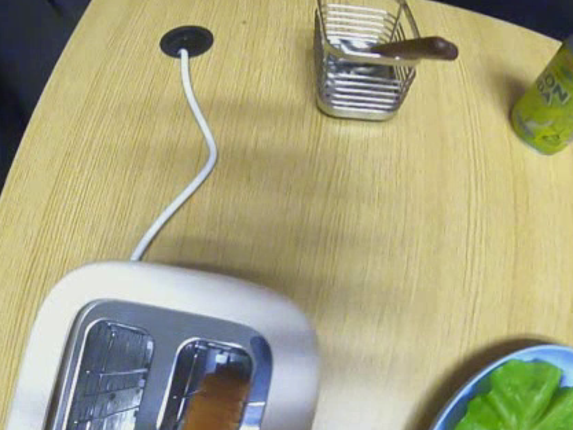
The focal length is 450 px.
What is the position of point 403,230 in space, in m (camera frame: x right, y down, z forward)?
(0.096, 0.011, 0.361)

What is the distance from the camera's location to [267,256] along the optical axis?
351mm

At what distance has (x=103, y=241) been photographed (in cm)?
35.6

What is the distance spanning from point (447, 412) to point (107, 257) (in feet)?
0.992

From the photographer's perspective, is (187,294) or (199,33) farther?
(199,33)

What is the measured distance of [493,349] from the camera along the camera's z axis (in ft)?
1.056

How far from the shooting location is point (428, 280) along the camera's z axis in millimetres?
344

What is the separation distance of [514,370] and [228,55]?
41.2 cm

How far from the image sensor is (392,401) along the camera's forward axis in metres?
0.306

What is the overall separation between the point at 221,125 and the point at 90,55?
0.651 feet

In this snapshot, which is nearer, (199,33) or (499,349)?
(499,349)

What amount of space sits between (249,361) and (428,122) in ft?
1.072

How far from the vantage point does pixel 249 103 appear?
0.412 m

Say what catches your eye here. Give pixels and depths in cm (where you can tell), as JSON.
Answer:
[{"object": "white cord", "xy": [212, 149]}, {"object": "round dark grommet", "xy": [186, 40], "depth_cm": 44.8}, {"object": "tilted green-labelled bottle", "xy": [570, 88]}, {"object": "white toaster", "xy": [289, 363], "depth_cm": 16.4}, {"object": "table", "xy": [371, 239], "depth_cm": 35.8}, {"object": "brown-handled utensil", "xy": [412, 47], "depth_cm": 26.4}]

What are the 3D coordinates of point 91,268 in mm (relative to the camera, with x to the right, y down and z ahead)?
(-88, 27, 190)

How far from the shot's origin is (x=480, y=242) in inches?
14.10

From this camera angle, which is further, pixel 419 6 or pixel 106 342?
pixel 419 6

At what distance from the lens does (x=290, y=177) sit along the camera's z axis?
14.96 inches
